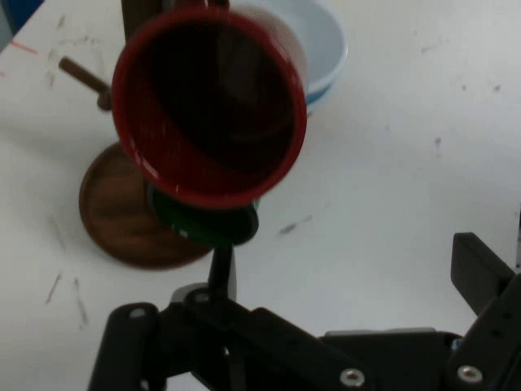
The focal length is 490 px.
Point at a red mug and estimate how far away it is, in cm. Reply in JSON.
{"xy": [208, 101], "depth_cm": 31.9}
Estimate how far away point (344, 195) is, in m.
0.523
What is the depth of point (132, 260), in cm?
43.9
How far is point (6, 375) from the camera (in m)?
0.382
